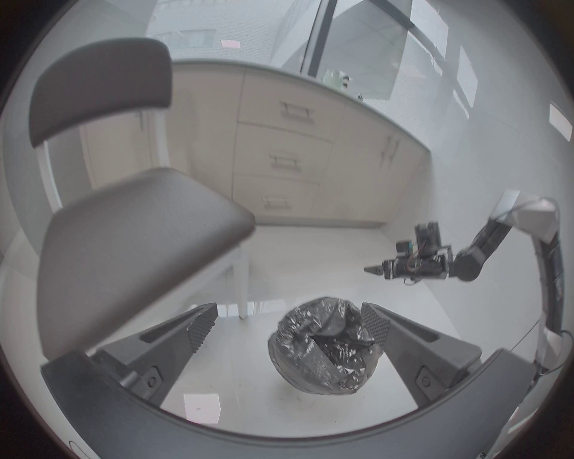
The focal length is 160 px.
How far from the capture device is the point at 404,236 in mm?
1061

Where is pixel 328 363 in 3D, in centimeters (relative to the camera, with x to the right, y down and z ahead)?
(8.0, 25.2, 23.0)

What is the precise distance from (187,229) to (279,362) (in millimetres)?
301

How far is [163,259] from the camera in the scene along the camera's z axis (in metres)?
0.141

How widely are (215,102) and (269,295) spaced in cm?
80.0

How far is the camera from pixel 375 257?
0.977 meters

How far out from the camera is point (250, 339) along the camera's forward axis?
1.511ft

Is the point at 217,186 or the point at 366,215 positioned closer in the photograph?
the point at 217,186

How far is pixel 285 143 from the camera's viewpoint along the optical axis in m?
0.626

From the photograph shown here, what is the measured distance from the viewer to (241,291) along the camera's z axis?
0.376 meters

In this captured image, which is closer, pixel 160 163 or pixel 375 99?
pixel 160 163

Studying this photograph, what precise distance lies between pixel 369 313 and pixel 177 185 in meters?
0.355

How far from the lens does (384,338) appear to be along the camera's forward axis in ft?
0.220

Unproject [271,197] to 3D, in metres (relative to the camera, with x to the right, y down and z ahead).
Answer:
(-0.076, -0.170, 0.794)

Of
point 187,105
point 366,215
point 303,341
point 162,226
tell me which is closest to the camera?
point 162,226

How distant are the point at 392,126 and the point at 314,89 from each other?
50.2 cm

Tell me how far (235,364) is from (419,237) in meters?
0.615

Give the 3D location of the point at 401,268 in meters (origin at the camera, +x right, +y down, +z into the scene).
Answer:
(0.269, 0.089, 0.305)

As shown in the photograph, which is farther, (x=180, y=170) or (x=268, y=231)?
(x=268, y=231)

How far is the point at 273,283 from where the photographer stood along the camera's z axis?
2.185 feet

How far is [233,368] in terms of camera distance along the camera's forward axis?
369 mm

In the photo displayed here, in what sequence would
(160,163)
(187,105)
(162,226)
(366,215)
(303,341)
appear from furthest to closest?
(366,215) → (187,105) → (160,163) → (303,341) → (162,226)

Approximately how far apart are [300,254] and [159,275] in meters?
0.748
